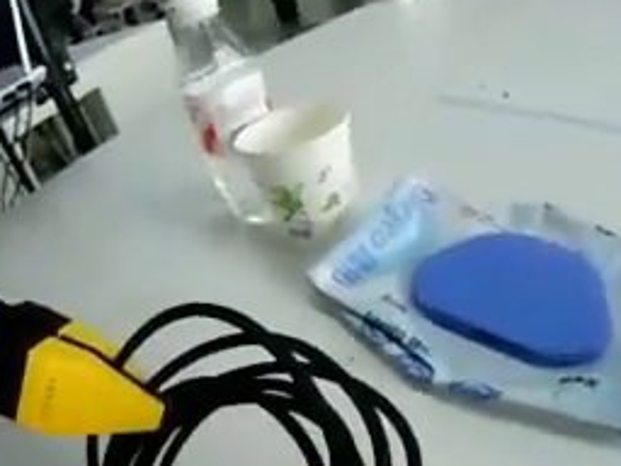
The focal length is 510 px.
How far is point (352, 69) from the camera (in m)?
0.64
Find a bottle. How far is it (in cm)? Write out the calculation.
Pixel: (221, 76)
Edges: (189, 117), (265, 92)
Span in pixels = √((265 − 189)² + (117 − 92)²) = 80 px
Actual span ≈ 5.5 cm
Depth = focal length × actual span ÷ span in pixels = 510 × 5.5 ÷ 80 = 35.1 cm
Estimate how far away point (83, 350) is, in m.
0.15
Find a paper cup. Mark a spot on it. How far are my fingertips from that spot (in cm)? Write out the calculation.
Where the fingertips would meet: pixel (383, 458), depth ≈ 12.8 cm
Paper cup: pixel (297, 149), depth ≈ 28.7 cm
Ahead = object depth − fingertip depth = 28.7 − 12.8 = 15.9 cm
Right of the fingertips ≈ -3.6 cm
Down from the fingertips ≈ -11.2 cm
Distance = √(ahead² + right² + down²) = √(15.9² + (-3.6)² + (-11.2)²) = 19.8 cm
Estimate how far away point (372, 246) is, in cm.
29.9
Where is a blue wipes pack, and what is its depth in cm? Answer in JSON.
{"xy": [527, 307], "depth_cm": 23.9}
